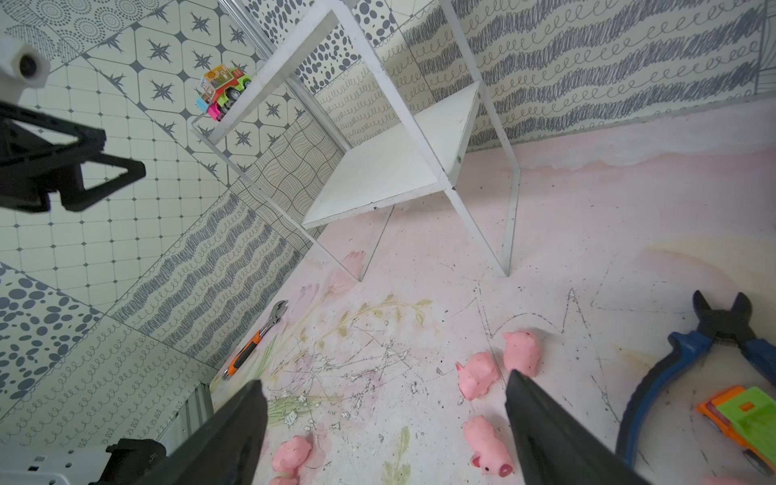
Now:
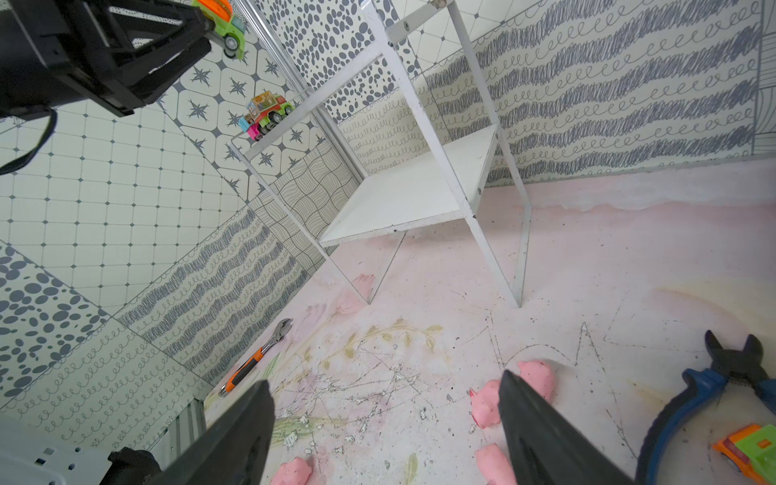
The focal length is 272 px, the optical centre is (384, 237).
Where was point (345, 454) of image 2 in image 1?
[342, 429]
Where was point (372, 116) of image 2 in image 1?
[351, 81]
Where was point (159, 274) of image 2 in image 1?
[147, 267]
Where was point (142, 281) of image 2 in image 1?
[130, 276]
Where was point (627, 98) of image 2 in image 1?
[621, 39]
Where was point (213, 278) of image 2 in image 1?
[203, 267]
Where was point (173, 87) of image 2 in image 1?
[131, 67]
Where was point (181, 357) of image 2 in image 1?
[181, 346]
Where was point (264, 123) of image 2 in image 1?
[223, 101]
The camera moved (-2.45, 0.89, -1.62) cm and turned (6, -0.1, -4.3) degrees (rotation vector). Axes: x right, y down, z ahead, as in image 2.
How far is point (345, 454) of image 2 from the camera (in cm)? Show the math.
Match in image 1: (342, 429)
Lens distortion: small, but non-square pixels can throw off triangulation
Estimated depth ≈ 35.2 cm
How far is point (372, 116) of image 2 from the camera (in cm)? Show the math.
Match in image 1: (351, 81)
Lens distortion: small, but non-square pixels can throw off triangulation
Estimated depth ≈ 72.7 cm
